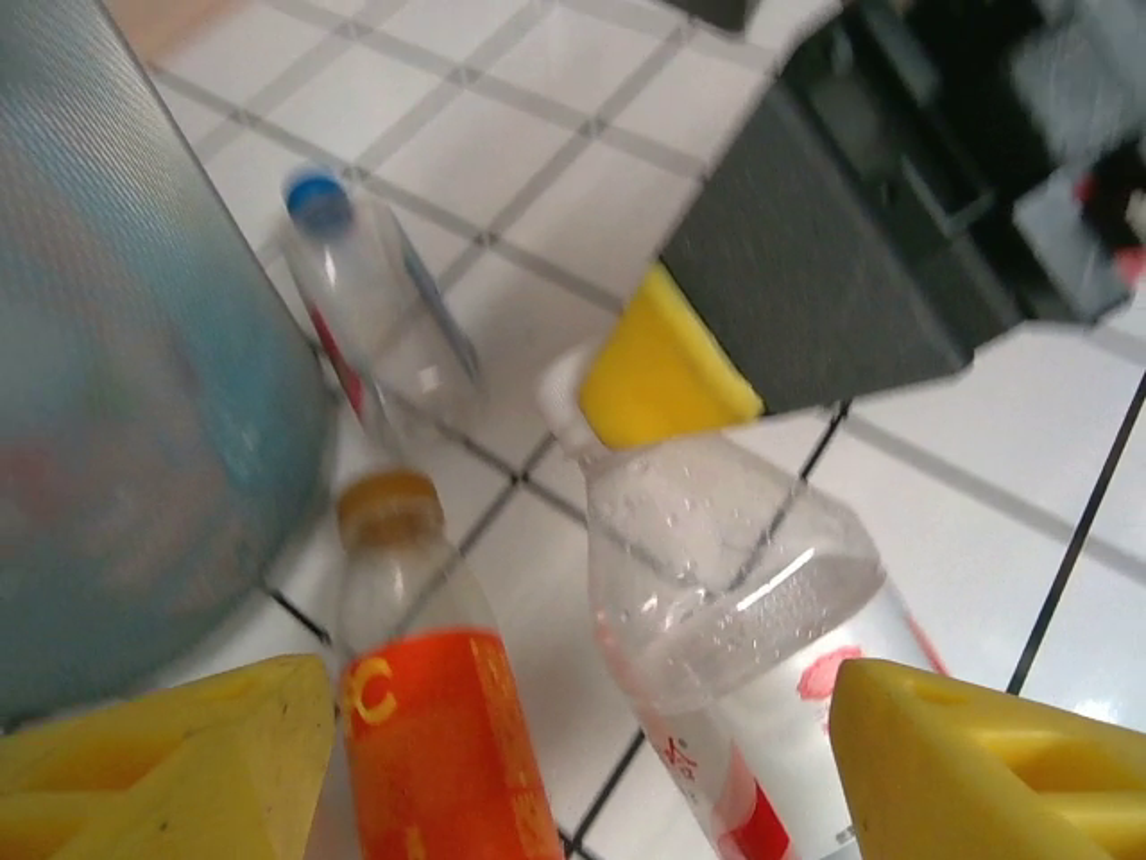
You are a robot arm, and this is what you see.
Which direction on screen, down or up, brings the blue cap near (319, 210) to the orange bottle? Down
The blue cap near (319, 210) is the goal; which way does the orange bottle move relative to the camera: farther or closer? Farther
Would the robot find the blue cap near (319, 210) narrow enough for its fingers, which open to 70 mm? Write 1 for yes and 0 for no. 1
